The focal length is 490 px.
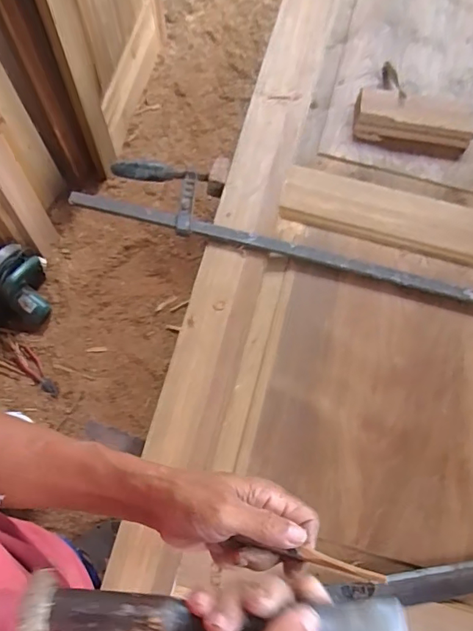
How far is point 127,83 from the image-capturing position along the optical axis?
6.684 ft

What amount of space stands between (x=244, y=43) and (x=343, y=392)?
6.652ft

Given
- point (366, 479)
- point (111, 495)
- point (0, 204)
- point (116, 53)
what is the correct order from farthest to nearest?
1. point (116, 53)
2. point (0, 204)
3. point (366, 479)
4. point (111, 495)

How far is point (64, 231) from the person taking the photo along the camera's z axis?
1.731 meters

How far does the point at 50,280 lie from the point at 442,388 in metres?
1.245

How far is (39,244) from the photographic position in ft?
5.257

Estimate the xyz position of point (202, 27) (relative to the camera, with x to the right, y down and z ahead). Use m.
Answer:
(-0.178, -1.130, 2.436)

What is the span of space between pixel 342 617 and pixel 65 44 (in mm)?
1638

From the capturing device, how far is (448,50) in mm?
1279

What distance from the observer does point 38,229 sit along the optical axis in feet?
5.264

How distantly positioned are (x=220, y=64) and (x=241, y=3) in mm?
322

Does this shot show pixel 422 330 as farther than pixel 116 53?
No

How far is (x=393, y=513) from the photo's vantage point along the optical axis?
2.505ft

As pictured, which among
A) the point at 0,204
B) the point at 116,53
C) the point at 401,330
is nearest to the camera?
the point at 401,330

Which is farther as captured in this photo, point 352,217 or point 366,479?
point 352,217

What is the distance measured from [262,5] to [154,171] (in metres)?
1.867

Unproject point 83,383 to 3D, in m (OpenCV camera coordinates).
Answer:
(-0.482, 0.220, 1.485)

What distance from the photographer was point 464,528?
0.769 m

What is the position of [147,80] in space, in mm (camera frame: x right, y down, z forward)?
(-376, -864, 2196)

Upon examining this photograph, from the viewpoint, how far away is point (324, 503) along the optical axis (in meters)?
0.754

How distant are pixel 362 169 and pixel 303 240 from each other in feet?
0.679

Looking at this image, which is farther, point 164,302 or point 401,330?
point 164,302

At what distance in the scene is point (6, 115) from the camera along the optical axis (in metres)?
1.580
